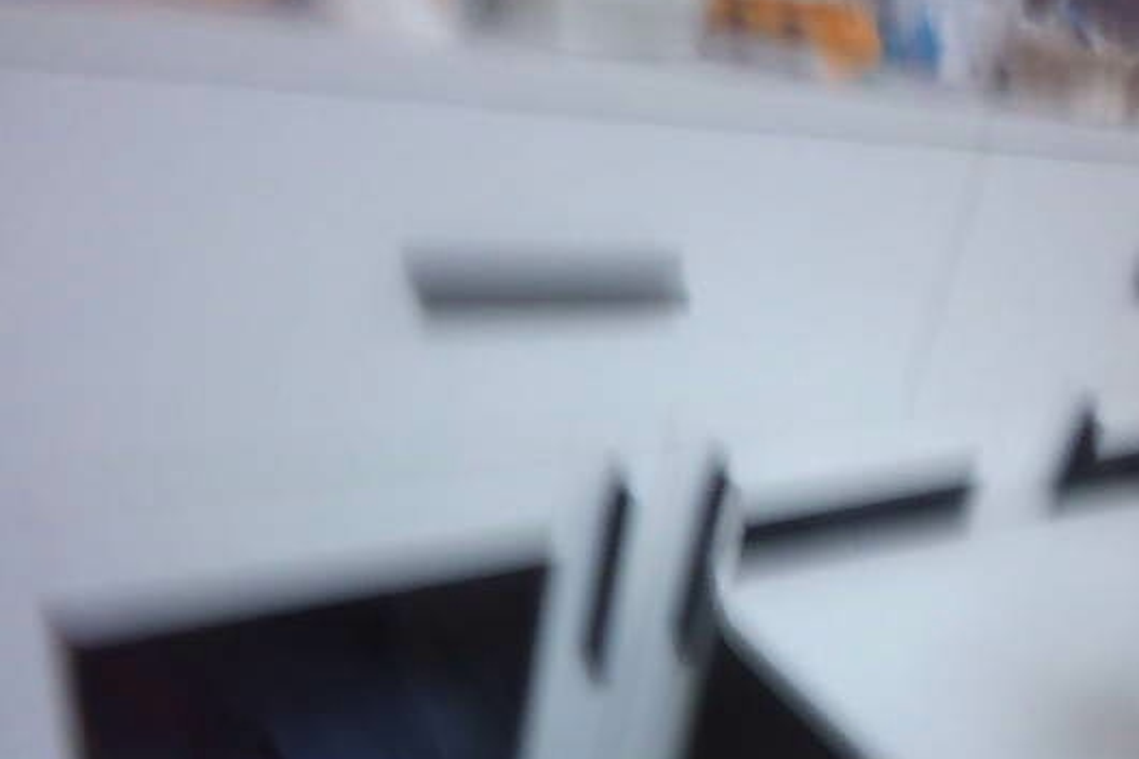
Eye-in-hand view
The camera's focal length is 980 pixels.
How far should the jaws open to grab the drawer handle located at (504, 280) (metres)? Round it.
0.03 metres

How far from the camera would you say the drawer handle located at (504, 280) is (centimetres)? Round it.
48 centimetres

